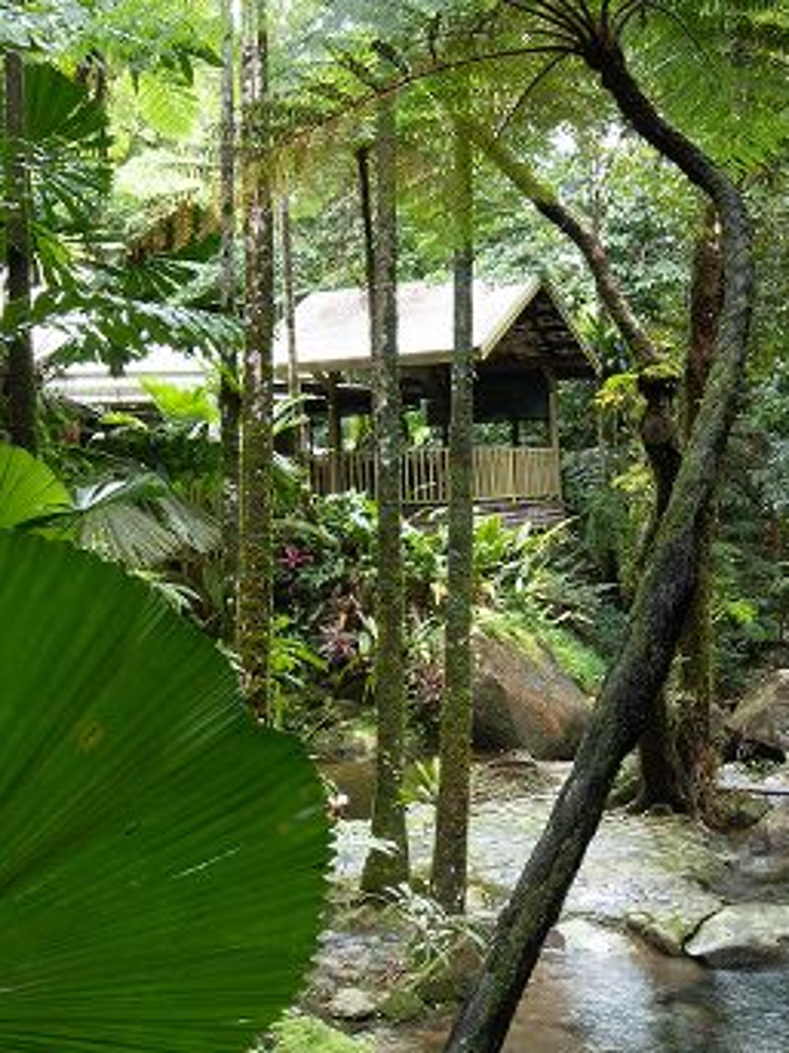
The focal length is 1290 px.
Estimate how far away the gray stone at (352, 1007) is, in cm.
637.5
